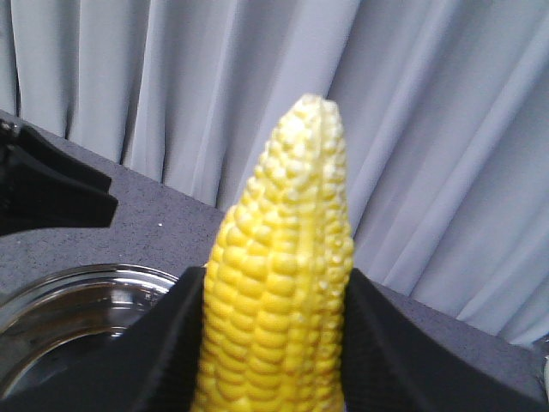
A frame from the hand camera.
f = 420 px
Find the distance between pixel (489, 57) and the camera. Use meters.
Roughly 0.538 meters.

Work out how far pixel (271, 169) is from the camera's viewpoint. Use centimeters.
The depth is 9.7 centimeters.

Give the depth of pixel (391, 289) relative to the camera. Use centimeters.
About 74.8 centimeters from the camera.

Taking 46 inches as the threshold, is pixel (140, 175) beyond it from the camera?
Nope.

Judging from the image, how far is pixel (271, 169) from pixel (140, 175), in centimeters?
approx 78.0 centimeters

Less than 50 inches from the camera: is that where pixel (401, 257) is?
Yep.

